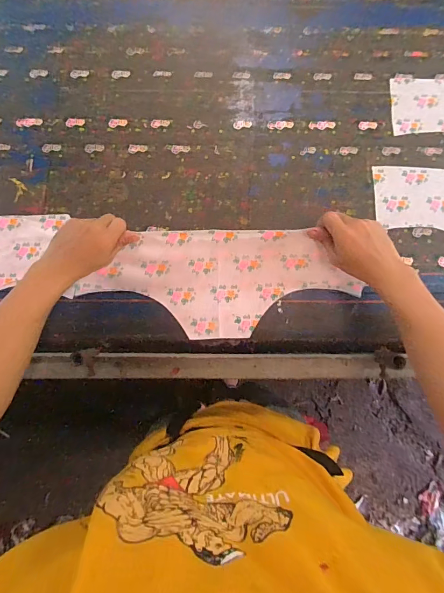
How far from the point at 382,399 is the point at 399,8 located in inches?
54.27

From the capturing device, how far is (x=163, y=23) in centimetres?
63.2

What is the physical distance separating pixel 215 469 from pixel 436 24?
2.872 ft

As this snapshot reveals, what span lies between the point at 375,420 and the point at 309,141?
1.30 m

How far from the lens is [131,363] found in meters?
0.57

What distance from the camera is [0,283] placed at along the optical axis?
563mm

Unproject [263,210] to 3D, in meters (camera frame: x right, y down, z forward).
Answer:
(0.071, -0.151, 0.592)

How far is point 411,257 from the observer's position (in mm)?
583

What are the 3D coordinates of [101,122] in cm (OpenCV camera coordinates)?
(-21.9, -31.6, 59.8)

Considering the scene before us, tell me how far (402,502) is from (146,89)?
5.636ft

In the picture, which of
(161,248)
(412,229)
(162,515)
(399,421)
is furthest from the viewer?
(399,421)

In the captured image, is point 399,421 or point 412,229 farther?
point 399,421

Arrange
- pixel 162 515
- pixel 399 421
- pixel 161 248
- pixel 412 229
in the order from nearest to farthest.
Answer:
pixel 162 515, pixel 161 248, pixel 412 229, pixel 399 421

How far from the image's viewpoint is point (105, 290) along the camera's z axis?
567mm

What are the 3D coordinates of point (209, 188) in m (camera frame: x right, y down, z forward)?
(-0.022, -0.191, 0.591)

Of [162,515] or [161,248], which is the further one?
[161,248]

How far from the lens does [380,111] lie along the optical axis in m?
0.62

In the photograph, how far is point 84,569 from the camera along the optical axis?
0.23 meters

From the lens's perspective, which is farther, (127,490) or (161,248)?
(161,248)

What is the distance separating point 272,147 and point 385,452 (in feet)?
4.63

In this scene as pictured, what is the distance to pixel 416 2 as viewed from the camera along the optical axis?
646 mm

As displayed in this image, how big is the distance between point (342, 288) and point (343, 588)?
1.359 feet

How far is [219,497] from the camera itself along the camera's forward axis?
0.37 meters
